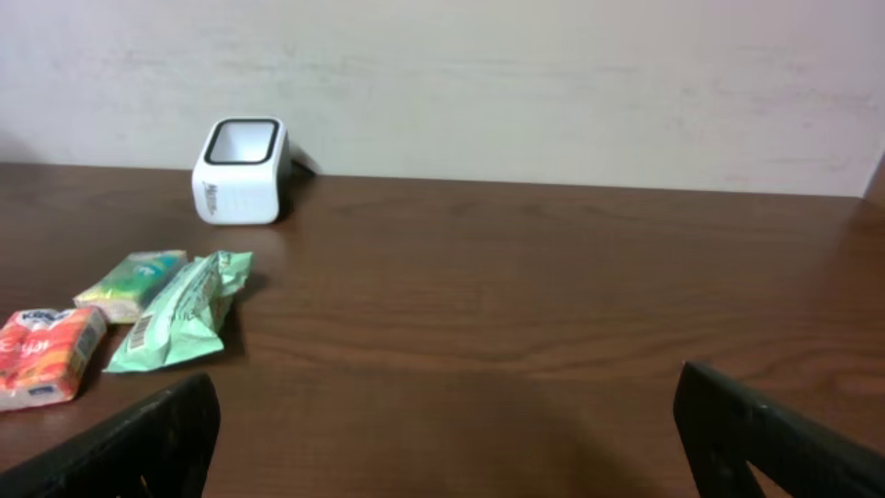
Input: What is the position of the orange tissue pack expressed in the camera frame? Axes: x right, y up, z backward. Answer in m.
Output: (-0.258, -0.061, -0.296)
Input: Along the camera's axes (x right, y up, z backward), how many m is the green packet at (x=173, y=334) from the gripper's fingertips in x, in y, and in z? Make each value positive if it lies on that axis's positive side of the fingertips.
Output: (-0.177, -0.023, -0.203)
